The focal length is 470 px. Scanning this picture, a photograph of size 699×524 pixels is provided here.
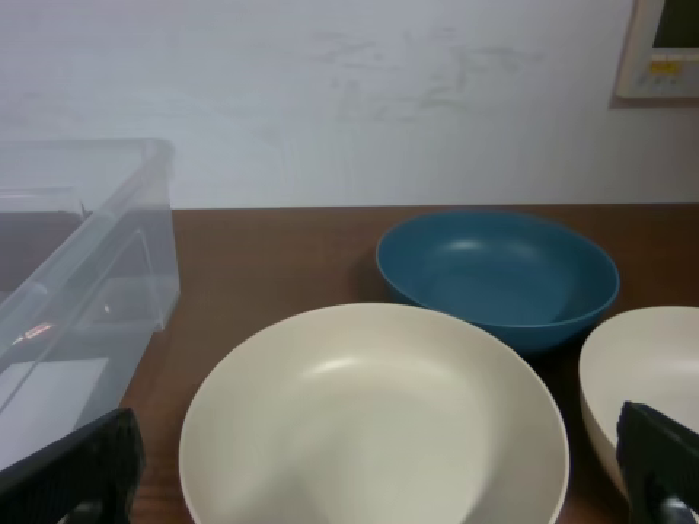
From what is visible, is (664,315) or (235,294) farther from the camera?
(235,294)

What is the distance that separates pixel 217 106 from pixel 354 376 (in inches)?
15.09

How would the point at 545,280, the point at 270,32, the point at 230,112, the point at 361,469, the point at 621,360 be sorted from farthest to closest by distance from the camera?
the point at 230,112, the point at 270,32, the point at 545,280, the point at 621,360, the point at 361,469

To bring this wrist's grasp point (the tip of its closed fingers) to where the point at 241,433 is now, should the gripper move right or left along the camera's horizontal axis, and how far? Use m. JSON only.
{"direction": "left", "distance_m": 0.068}

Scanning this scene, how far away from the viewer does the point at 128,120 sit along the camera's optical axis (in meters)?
0.571

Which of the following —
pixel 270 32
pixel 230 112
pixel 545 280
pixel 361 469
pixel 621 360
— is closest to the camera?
pixel 361 469

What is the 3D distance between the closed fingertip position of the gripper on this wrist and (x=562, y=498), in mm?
163

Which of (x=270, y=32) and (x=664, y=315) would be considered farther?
(x=270, y=32)

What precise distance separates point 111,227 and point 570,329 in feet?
1.036

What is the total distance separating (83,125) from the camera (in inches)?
22.60

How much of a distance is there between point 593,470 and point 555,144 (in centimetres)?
42.8

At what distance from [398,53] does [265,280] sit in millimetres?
296

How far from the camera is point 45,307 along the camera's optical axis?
23.4 centimetres

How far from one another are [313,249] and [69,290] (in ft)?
0.949

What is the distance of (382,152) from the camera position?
590 mm

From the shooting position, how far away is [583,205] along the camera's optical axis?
0.620 m

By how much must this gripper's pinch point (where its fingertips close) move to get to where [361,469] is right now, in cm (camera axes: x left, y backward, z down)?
(-0.4, -18.5, 8.9)

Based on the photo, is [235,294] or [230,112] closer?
[235,294]

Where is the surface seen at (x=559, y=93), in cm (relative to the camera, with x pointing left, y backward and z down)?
(-25.2, -55.2, -20.1)

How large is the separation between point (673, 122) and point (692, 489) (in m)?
0.648

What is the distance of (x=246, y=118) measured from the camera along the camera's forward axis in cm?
56.9

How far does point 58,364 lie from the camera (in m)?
0.273

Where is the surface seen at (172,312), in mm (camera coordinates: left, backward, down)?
(157, -427, 45)

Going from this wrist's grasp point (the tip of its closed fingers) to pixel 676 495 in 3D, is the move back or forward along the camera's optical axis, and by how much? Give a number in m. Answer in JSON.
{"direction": "back", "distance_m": 0.025}

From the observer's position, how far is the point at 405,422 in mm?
306

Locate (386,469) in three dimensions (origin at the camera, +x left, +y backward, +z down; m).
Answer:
(-0.022, -0.279, 0.123)

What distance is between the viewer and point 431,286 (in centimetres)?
44.8
